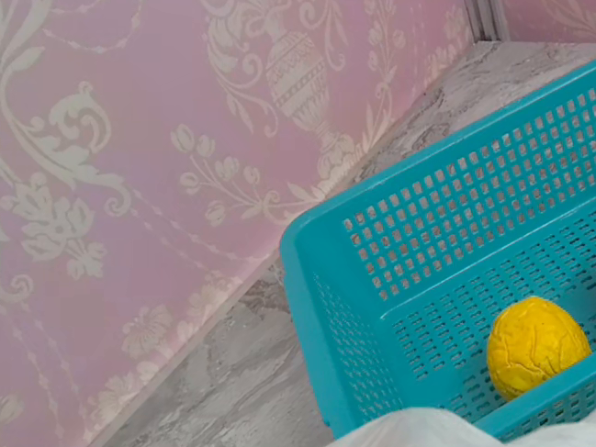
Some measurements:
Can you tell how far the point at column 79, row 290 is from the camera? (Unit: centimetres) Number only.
60.6
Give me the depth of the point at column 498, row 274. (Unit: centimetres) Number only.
51.1
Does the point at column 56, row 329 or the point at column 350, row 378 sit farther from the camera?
point at column 56, row 329
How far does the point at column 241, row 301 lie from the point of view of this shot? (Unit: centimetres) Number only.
66.1
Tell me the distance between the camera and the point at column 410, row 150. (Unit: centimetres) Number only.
72.1
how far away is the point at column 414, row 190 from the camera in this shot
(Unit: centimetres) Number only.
50.9
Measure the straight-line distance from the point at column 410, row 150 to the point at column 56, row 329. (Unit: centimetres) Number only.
38.4
